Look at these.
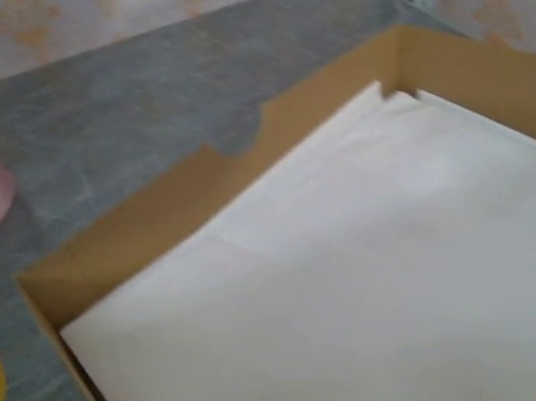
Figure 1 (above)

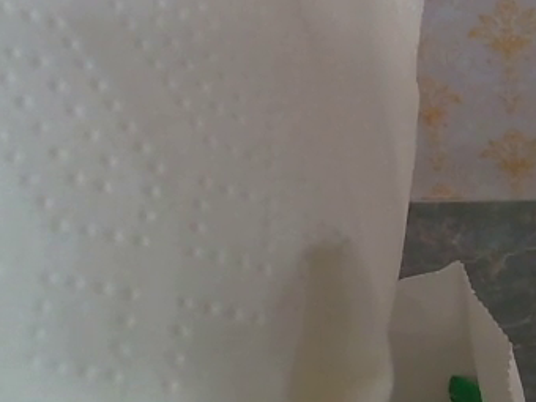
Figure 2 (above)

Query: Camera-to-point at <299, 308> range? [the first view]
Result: 0.183 meters
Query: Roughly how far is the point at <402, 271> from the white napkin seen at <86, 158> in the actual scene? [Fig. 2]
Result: 0.520 meters
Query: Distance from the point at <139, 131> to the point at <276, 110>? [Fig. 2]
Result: 0.013 meters
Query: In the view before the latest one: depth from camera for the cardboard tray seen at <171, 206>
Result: 0.209 meters
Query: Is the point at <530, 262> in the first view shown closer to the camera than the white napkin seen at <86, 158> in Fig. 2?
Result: no
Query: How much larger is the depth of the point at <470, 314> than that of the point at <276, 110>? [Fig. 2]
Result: 0.125 meters
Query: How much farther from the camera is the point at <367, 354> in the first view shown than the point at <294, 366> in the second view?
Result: 0.112 meters
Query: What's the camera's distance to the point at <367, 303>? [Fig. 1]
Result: 0.181 meters
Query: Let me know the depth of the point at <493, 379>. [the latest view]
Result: 0.167 meters
